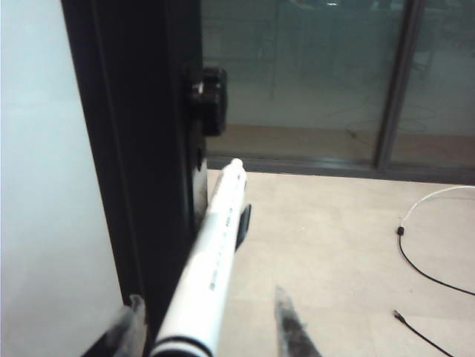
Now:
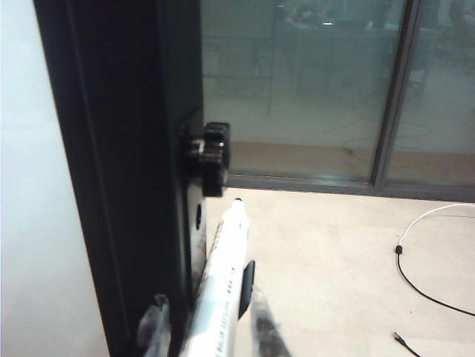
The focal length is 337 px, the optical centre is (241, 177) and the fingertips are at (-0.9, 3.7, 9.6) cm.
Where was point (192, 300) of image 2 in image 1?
[194, 234]
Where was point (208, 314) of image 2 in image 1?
[207, 239]
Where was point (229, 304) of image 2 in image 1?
[227, 235]
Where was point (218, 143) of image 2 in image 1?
[215, 85]
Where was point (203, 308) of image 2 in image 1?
[204, 235]
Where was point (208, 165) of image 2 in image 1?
[207, 105]
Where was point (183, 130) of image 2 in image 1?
[184, 70]
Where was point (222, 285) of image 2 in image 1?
[221, 220]
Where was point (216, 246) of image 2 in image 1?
[216, 192]
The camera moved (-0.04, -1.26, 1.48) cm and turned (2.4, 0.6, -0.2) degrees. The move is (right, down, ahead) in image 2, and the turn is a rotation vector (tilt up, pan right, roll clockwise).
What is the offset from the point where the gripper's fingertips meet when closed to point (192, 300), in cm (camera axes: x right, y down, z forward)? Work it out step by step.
Same point in image 1: (194, 234)
Lens distortion: small
Without the rotation = (194, 234) rotated by (-2.4, -0.6, 0.2) degrees = (190, 249)
Parallax in y = 249 - 300 = -51 px
Pixels from centre = 249 - 177 = 72 px
Depth = (focal length * move down - pixels from centre * move ahead) / parallax = (337 * (-1.26) - 72 * 1.48) / (-51) = (-424.62 - 106.56) / (-51) = -531.18 / (-51) = 10.4 cm
Right of the camera = (x - centre x) * depth / focal length = (192 - 241) * 10.4 / 337 = -1.5 cm
Down from the camera = (y - centre y) * depth / focal length = (300 - 177) * 10.4 / 337 = 3.8 cm
Offset = (right, down, depth) - fingertips = (-1.5, 3.8, 10.4) - (-0.9, 3.7, 9.6) = (-0.6, 0.1, 0.8) cm
Between the fingers? maybe
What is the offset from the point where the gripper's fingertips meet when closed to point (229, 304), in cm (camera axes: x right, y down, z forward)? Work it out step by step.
Same point in image 1: (227, 235)
Lens distortion: small
Without the rotation = (227, 235) rotated by (-2.4, -0.6, 0.2) degrees = (223, 250)
Parallax in y = 250 - 304 = -54 px
Pixels from centre = 250 - 177 = 73 px
Depth = (focal length * move down - pixels from centre * move ahead) / parallax = (337 * (-1.26) - 73 * 1.48) / (-54) = (-424.62 - 108.04) / (-54) = -532.66 / (-54) = 9.9 cm
Right of the camera = (x - centre x) * depth / focal length = (229 - 241) * 9.9 / 337 = -0.4 cm
Down from the camera = (y - centre y) * depth / focal length = (304 - 177) * 9.9 / 337 = 3.7 cm
Offset = (right, down, depth) - fingertips = (-0.4, 3.7, 9.9) - (-0.9, 3.7, 9.6) = (0.5, 0.0, 0.3) cm
Between the fingers? yes
